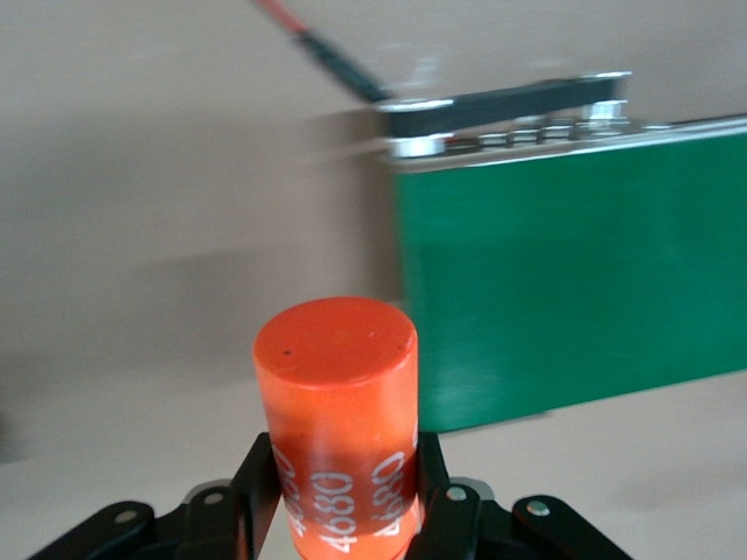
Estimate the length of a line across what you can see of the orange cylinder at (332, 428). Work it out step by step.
Real size ≈ 4.1 cm
Opposite edges: (269, 429), (416, 428)
Apparent size = sqrt((416 - 269)^2 + (429 - 428)^2) = 147 px
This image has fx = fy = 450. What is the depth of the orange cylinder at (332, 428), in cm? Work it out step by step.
Depth = focal length * real size / apparent size = 450 * 4.1 / 147 = 12.6 cm
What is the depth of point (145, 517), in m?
0.106
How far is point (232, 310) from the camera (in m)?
0.275
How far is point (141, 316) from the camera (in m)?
0.266
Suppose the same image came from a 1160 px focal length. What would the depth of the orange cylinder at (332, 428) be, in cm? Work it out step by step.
Depth = focal length * real size / apparent size = 1160 * 4.1 / 147 = 32.4 cm
